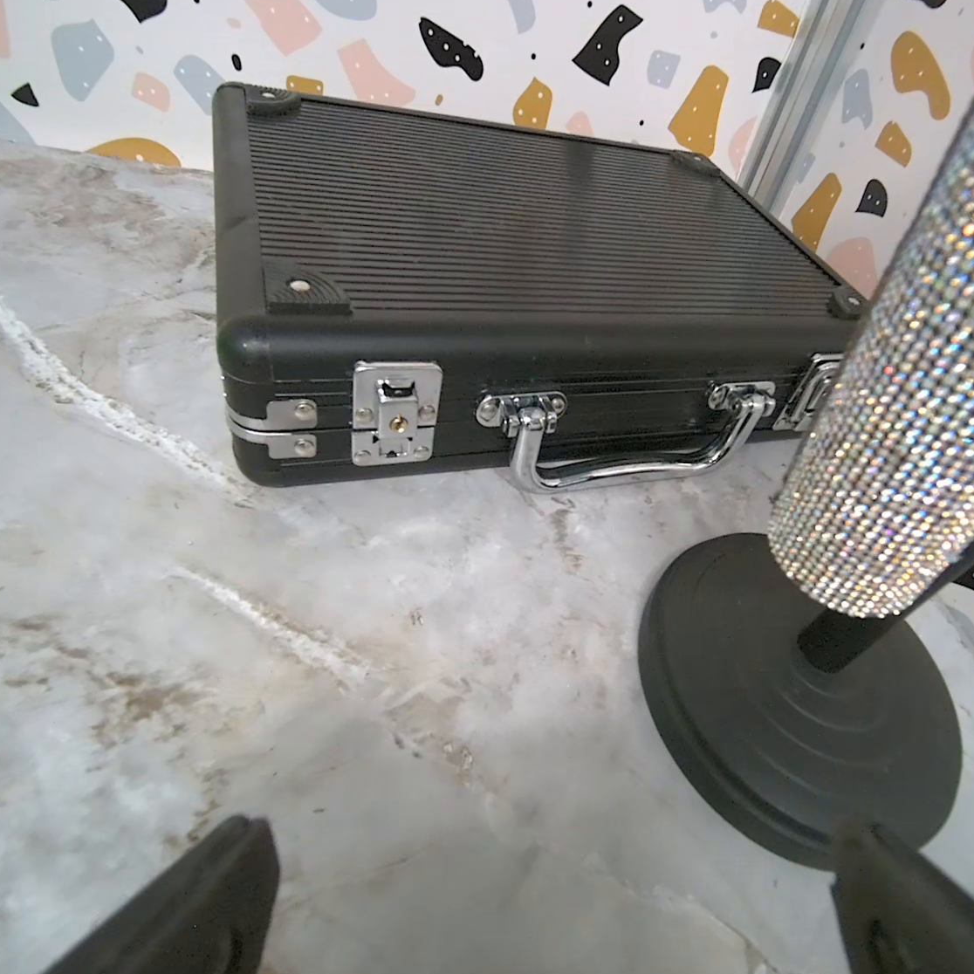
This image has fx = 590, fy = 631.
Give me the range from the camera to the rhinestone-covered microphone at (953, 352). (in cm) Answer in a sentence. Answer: In camera coordinates, the rhinestone-covered microphone at (953, 352) has a depth of 9.5 cm.
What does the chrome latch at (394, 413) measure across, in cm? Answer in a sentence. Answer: The width across the chrome latch at (394, 413) works out to 2.8 cm.
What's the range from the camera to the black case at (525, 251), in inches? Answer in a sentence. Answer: Seen from the camera, the black case at (525, 251) lies at a depth of 9.5 in.
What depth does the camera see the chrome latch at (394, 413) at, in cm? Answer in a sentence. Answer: From the lens, the chrome latch at (394, 413) is about 19.5 cm away.
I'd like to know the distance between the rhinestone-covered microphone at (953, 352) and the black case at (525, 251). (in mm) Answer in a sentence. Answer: The straight-line distance between the rhinestone-covered microphone at (953, 352) and the black case at (525, 251) is 180 mm.
